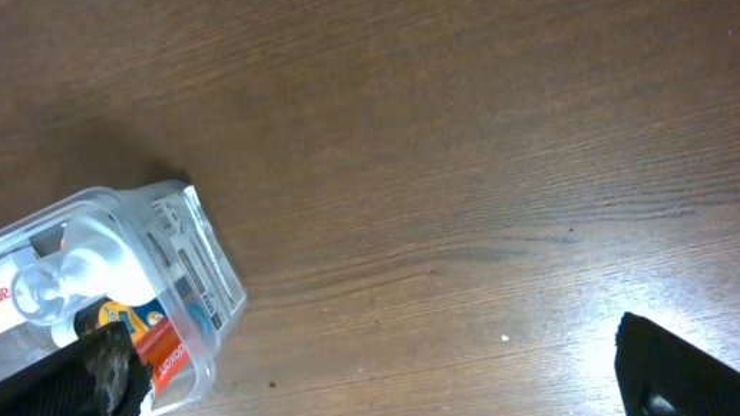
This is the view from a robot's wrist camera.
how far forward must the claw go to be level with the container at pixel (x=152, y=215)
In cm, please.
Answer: 16.4 cm more.
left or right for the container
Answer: I'd say left.
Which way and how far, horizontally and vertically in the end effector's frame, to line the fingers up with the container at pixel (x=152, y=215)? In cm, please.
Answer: Move 12.0 cm left and 6.1 cm down.
